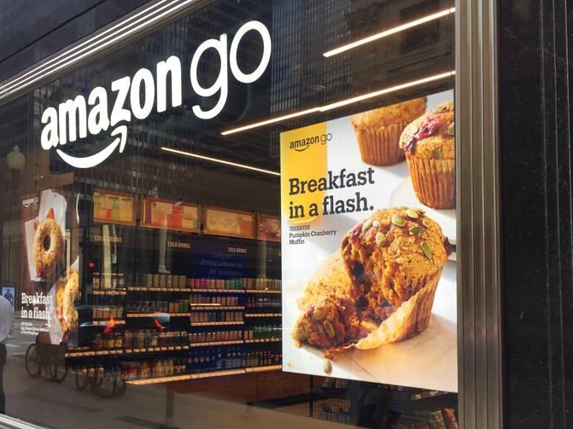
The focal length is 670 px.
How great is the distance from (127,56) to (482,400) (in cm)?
369

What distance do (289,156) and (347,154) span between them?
17.5 inches

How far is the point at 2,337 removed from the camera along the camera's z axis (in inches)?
253

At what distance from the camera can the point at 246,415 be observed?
3.93 m

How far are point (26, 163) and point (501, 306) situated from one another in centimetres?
507

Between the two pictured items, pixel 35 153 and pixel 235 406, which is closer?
pixel 235 406

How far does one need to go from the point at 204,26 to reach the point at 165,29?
0.42 metres

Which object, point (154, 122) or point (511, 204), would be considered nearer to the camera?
point (511, 204)

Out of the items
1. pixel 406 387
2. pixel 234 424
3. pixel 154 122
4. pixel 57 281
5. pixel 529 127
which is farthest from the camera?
pixel 57 281

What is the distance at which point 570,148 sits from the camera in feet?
7.86

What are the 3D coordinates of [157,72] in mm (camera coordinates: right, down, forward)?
(-913, -1010, 4766)

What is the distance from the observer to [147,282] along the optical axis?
4.99 m

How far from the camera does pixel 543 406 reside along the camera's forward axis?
2385mm

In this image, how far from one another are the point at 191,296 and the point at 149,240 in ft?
1.76

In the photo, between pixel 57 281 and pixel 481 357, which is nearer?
pixel 481 357

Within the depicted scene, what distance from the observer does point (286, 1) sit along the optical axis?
13.0 ft

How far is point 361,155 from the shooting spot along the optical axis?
332cm

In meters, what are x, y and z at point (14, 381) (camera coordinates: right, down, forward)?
(-2.50, 1.54, 6.16)

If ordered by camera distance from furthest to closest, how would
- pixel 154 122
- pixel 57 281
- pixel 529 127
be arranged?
1. pixel 57 281
2. pixel 154 122
3. pixel 529 127

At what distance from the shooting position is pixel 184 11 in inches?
178

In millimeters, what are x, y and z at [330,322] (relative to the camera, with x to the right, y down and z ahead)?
(226, 551, 3407)

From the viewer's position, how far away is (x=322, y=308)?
345 centimetres

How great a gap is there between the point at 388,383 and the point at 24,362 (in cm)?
414
